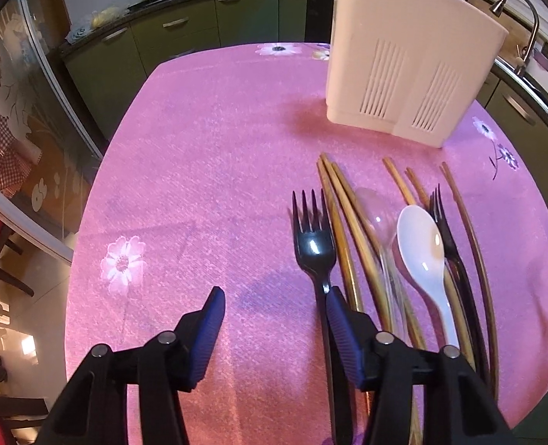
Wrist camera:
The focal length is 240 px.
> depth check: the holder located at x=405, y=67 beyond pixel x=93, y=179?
nope
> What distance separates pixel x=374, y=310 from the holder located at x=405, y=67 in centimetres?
18.2 centimetres or so.
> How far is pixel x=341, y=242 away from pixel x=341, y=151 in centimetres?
The distance is about 8.5 centimetres.
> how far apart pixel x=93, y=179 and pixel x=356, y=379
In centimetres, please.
~126.4 centimetres
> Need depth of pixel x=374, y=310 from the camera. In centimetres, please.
12.9 centimetres, roughly.
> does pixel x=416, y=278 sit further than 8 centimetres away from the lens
yep
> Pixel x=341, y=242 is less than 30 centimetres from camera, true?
yep
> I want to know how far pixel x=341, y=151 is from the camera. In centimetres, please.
That's 19.0 centimetres.
